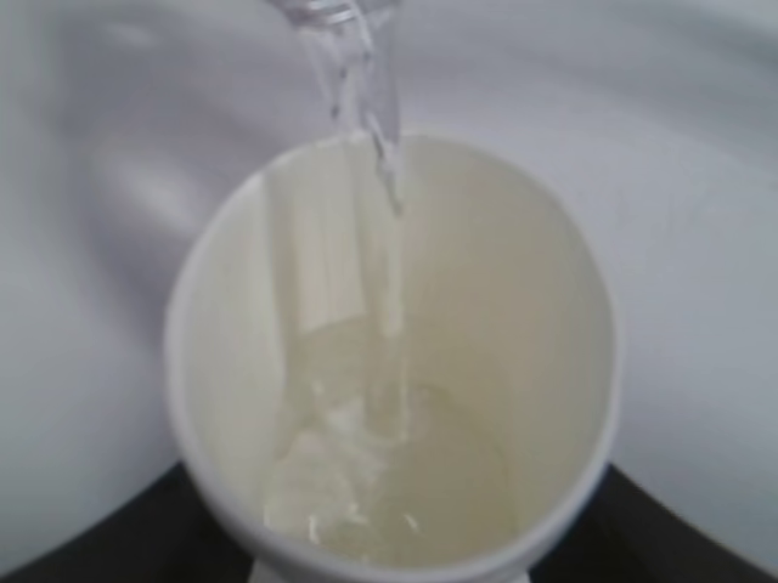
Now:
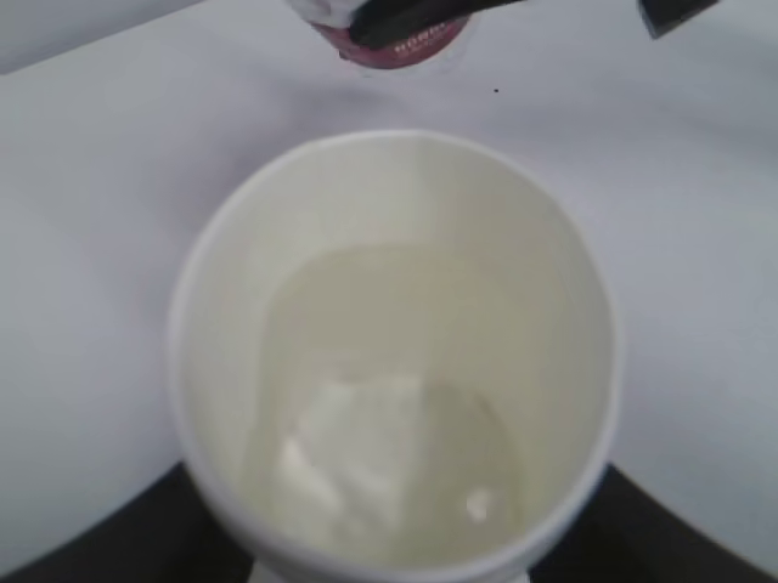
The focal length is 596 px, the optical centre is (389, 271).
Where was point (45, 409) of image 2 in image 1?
out of view
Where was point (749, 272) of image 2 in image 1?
[598, 211]
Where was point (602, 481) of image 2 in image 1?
on the gripper
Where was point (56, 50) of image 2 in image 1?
out of view
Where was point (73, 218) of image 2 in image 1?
out of view
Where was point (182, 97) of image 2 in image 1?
[12, 54]
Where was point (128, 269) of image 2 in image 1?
out of view
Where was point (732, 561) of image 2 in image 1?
on the gripper
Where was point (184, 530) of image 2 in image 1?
on the gripper
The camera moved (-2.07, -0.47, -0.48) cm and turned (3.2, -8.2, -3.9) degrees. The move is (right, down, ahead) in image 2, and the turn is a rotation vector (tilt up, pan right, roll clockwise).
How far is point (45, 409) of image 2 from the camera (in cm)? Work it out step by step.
Same point in image 1: out of view, so can't triangulate
Depth: about 19.3 cm
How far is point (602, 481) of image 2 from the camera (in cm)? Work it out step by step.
Same point in image 1: it moves with the camera, so can't triangulate
Depth: about 9.1 cm
